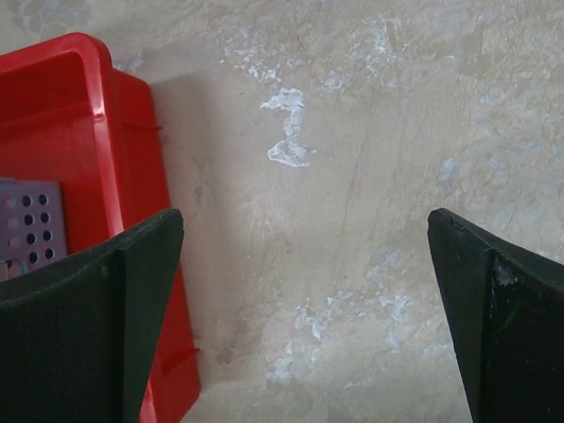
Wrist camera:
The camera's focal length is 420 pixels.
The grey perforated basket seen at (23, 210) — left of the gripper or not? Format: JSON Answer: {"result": true}
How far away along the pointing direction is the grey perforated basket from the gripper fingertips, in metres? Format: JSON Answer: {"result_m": 0.092}
